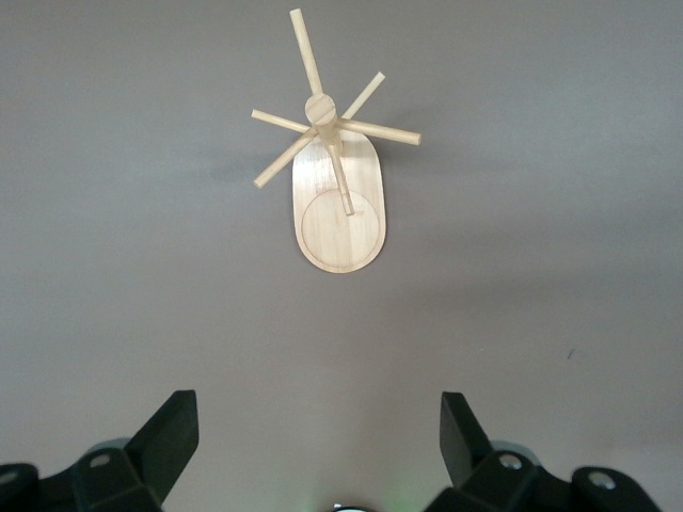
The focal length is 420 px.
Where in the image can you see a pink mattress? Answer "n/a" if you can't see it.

n/a

